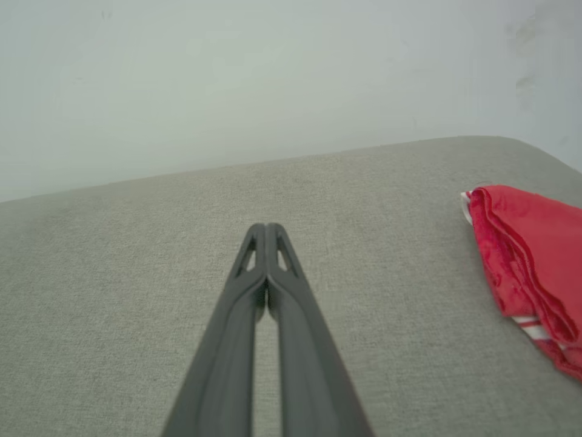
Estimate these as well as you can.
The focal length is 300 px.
Quick check: how far is pixel (456, 35) from pixel (42, 319)? Measure in cm. Number only. 72
Quick check: how far is pixel (137, 351) from pixel (444, 45)? Measure in cm. Number only. 65
Quick check: how far is pixel (364, 85) from pixel (547, 66)? Measure in cm. Number only. 33
How far is pixel (549, 65) from where the picture was taken? Measure in cm. Number only. 56
Could you estimate how far pixel (456, 35) is from the camera? Measure in cm. Number only. 53
Depth to pixel (364, 85), please. Measure in cm. Number only. 57
